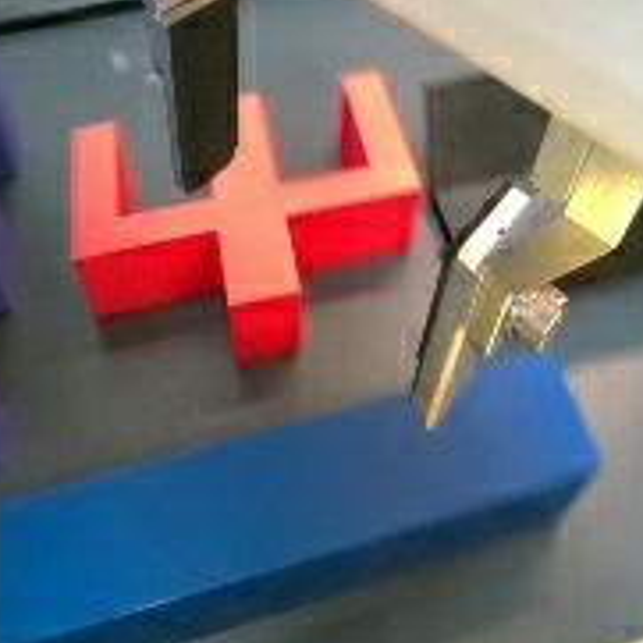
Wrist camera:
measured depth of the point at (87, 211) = 243 mm.
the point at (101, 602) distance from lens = 159 mm.
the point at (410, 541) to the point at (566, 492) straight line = 57 mm.
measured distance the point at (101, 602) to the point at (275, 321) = 109 mm.
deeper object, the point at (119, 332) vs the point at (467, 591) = The point at (119, 332).
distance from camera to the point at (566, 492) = 195 mm.
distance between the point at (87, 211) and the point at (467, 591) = 197 mm.
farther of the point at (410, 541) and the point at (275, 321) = The point at (275, 321).
